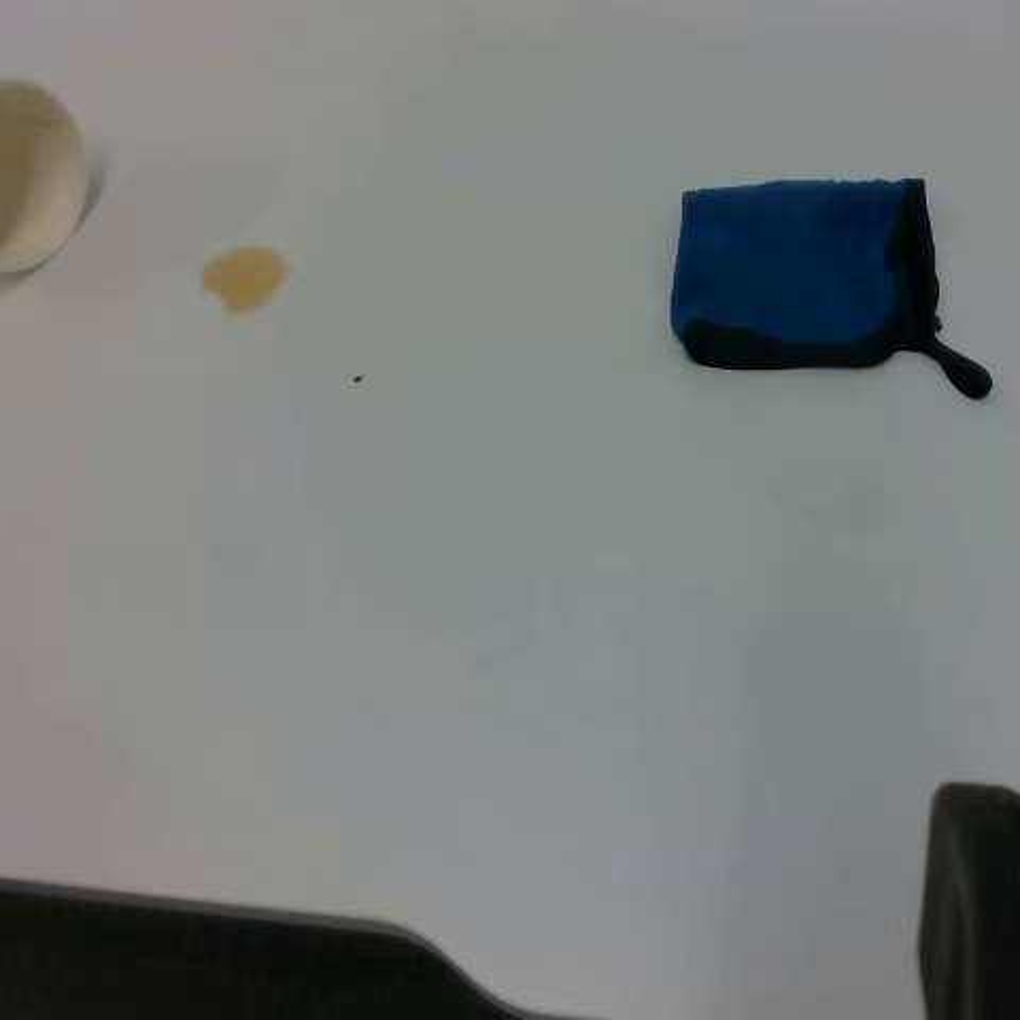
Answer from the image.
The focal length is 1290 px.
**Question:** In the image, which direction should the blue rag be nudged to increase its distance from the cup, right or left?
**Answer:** Right

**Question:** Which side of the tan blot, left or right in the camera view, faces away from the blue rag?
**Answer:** Left

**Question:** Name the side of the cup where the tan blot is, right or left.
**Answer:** Right

